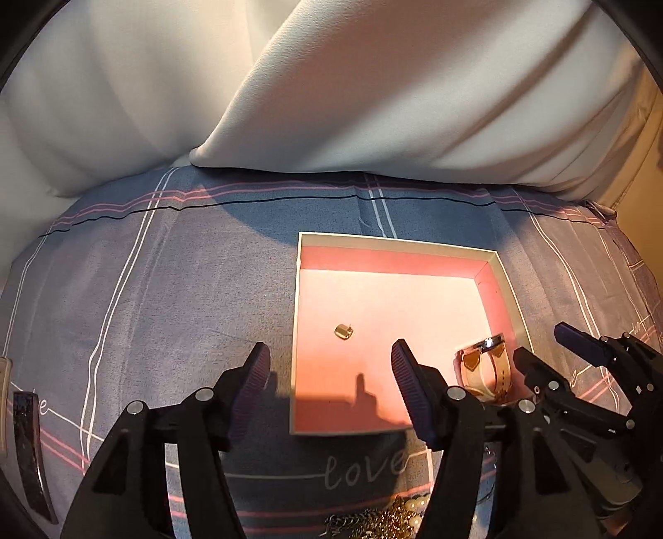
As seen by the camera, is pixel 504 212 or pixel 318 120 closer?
pixel 318 120

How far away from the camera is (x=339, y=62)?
0.115 meters

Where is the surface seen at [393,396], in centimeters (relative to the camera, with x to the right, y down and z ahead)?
(4.8, 9.1, 18.0)

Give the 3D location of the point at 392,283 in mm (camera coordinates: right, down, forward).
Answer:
(59, 4, 240)

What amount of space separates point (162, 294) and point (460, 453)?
10.15 inches

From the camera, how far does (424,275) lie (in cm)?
24.8

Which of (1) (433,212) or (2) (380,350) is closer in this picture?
(2) (380,350)

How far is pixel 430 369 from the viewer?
0.089 metres

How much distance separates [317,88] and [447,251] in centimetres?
17.7

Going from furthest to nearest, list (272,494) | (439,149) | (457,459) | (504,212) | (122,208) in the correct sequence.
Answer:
(504,212) > (122,208) > (439,149) > (272,494) > (457,459)

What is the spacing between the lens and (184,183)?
0.306 meters

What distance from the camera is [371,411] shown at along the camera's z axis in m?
0.173

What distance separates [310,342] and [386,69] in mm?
216

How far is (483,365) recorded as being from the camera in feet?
0.650

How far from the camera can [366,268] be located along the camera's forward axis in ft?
0.784

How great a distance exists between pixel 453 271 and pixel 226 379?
9.29 inches

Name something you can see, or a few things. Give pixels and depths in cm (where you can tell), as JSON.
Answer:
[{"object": "dark hair clip", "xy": [29, 448]}, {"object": "small gold ring", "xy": [343, 331]}, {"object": "shallow box", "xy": [297, 332]}, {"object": "gold watch", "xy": [487, 367], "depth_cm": 19.7}]

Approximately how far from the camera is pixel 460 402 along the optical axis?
6.9 cm
